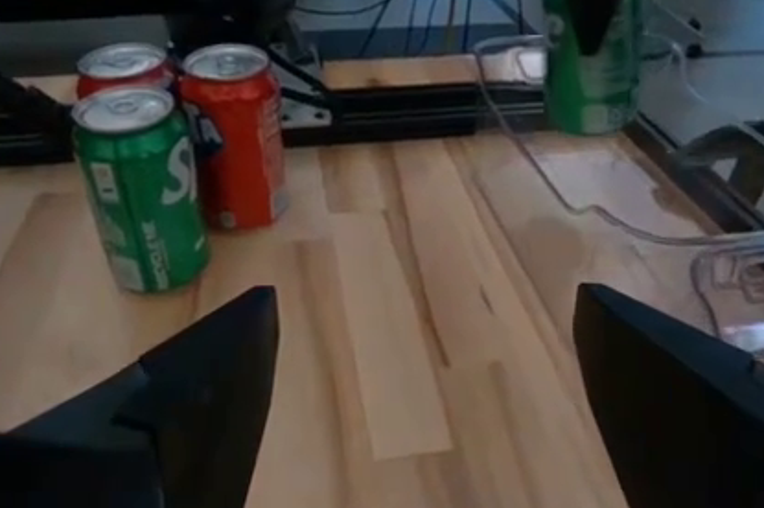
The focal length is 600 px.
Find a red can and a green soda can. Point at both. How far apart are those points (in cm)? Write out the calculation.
Red can: pixel (231, 92), depth ≈ 37.4 cm
Green soda can: pixel (591, 83), depth ≈ 40.9 cm
Offset across the image ≈ 24.0 cm
Depth offset = 40.9 − 37.4 = 3.5 cm
Total distance = √(offset across the image² + depth offset²) = √(24.0² + 3.5²) = 24.3 cm
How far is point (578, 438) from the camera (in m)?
0.308
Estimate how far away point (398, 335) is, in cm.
36.2
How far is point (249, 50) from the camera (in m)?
0.403
